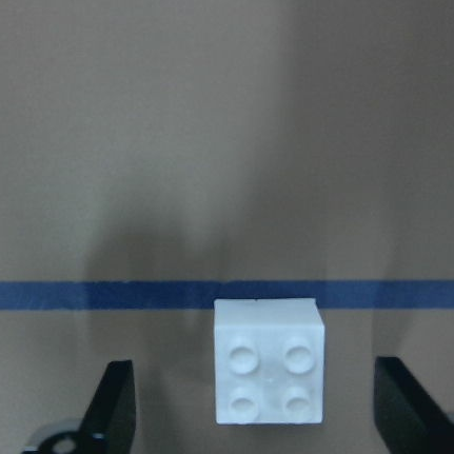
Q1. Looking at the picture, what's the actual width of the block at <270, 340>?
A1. Approx. 3.1 cm

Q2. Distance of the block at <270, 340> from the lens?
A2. Approx. 14.0 cm

